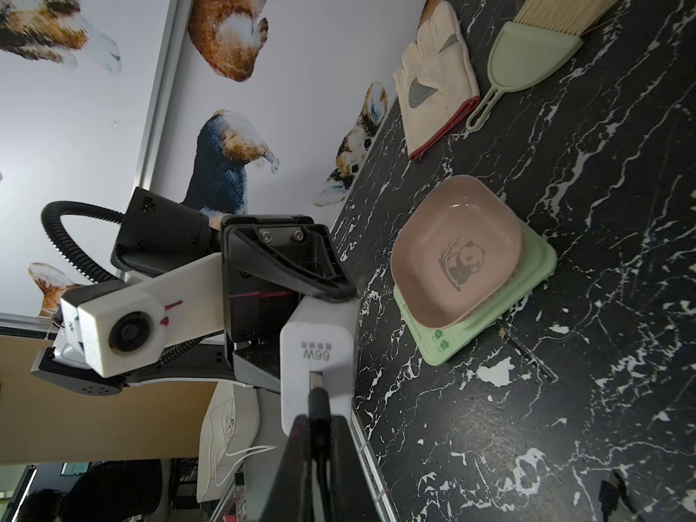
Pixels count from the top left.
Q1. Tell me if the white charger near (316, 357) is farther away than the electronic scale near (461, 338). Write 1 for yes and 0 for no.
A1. 0

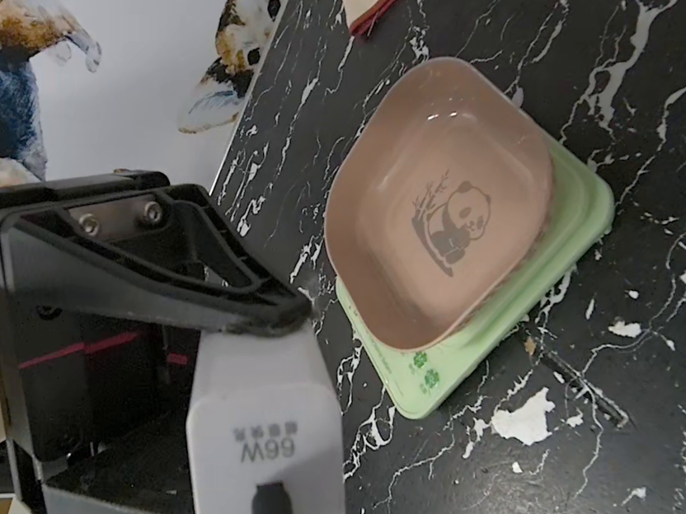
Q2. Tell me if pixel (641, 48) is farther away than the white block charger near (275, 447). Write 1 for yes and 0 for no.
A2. 1

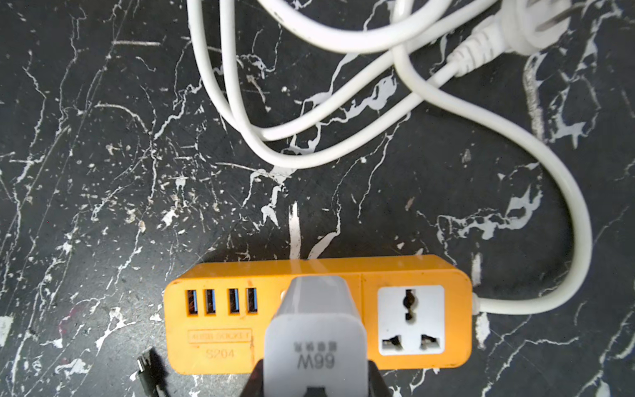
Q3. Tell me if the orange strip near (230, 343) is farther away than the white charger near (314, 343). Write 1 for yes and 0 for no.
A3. 1

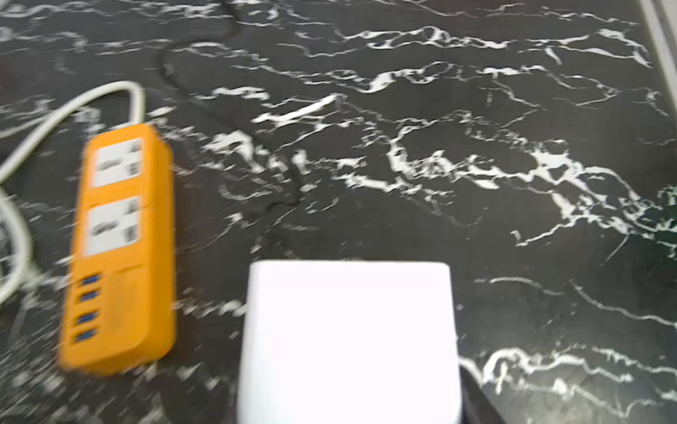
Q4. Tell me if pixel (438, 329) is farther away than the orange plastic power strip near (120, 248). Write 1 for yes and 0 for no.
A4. 0

